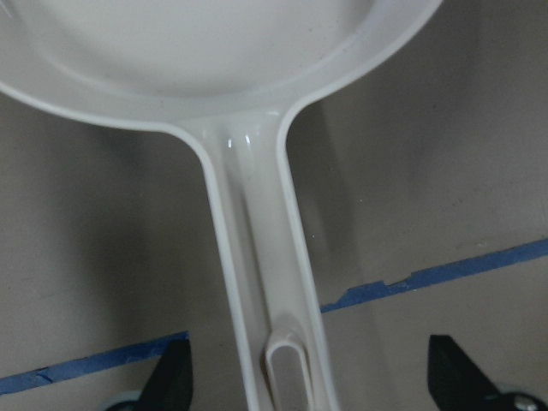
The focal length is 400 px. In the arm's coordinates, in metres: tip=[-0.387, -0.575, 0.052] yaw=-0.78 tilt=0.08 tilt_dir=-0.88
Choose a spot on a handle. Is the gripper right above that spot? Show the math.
Handle: pixel (241, 147)
Spot straight below the gripper: (307, 349)
Offset right in the image ~ -0.024 m
Offset up in the image ~ 0.081 m
Image right, in the arm's axes = (cos(yaw), sin(yaw)) = (cos(-0.78), sin(-0.78)) = (0.711, -0.703)
Image up, in the arm's axes = (-sin(yaw), cos(yaw)) = (0.703, 0.711)
Move = offset right * image right + offset up * image up = -0.024 * (0.711, -0.703) + 0.081 * (0.703, 0.711) = (0.040, 0.074) m
Goal = tip + move = (-0.387, -0.575) + (0.040, 0.074) = (-0.347, -0.501) m
Length of the move = sqrt(0.040**2 + 0.074**2) = 0.084 m
Lined up (within 0.02 m)? 0.084 >= 0.02, so no
